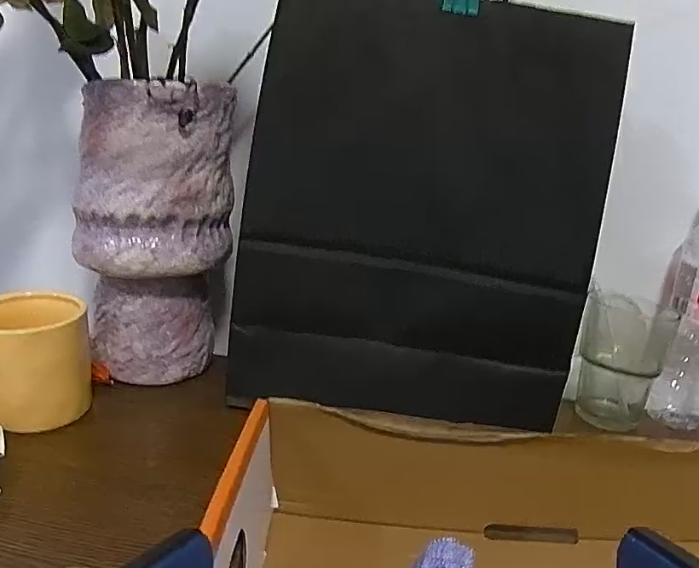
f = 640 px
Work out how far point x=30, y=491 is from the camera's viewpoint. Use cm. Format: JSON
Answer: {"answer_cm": 33.6}
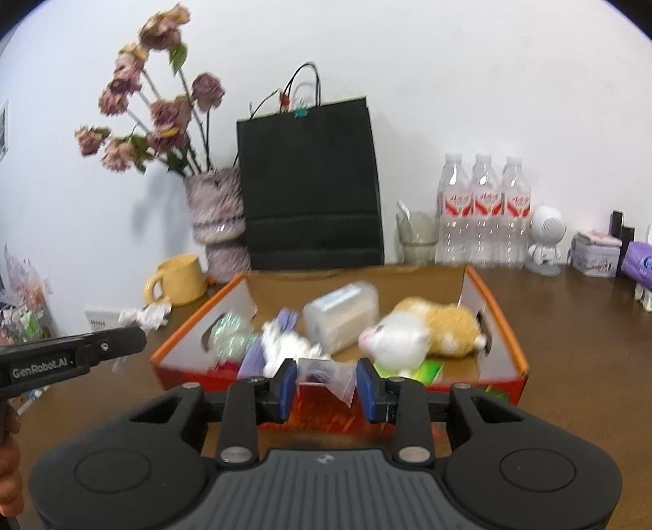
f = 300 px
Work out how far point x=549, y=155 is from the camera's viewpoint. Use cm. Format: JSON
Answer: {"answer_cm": 45.3}
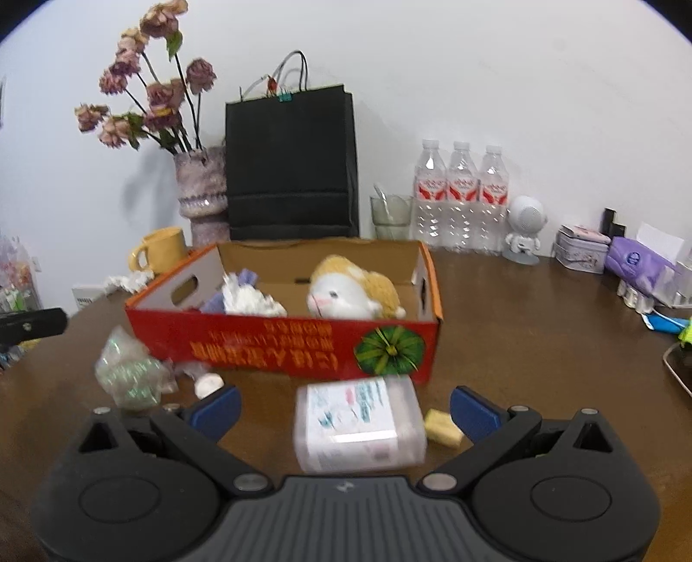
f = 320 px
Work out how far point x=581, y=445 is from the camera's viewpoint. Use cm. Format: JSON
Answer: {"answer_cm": 7.0}
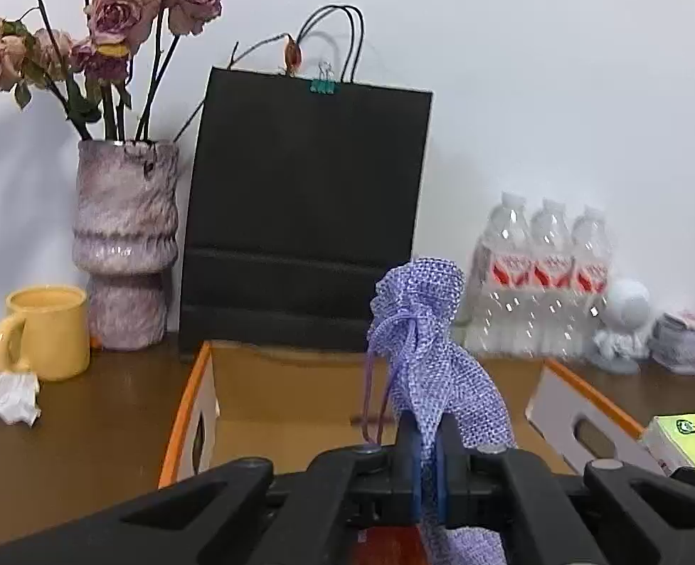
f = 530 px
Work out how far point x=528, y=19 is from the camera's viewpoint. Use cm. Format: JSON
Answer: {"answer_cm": 64.0}
